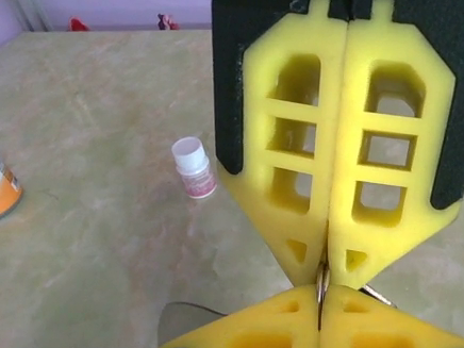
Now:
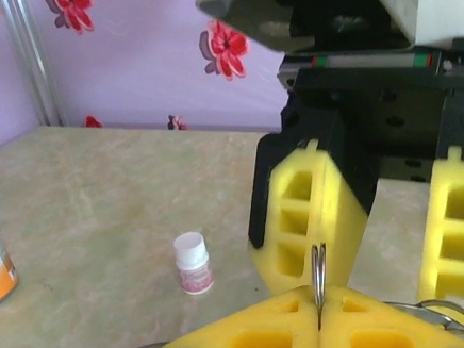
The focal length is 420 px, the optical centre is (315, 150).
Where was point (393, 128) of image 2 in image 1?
moved
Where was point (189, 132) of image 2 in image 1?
[182, 32]
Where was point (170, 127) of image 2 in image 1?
[161, 27]
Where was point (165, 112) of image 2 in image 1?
[154, 11]
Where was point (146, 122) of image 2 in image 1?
[135, 23]
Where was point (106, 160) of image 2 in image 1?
[97, 65]
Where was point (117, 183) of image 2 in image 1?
[111, 89]
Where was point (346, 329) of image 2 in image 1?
on the gripper
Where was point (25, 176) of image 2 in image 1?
[14, 86]
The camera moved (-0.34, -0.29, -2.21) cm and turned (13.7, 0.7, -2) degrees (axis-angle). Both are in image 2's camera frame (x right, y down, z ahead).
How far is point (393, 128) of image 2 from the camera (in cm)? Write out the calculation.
Match in image 1: it moved, so can't triangulate
Depth ≈ 14.4 cm
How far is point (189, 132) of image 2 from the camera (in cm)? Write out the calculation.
Match in image 1: (182, 32)
Lens distortion: small
Without the rotation = (182, 32) rotated by (-13.7, -0.7, 2) degrees = (184, 131)
Disparity in x = 184 - 189 = -5 px, too small to triangulate
Depth ≈ 70.7 cm
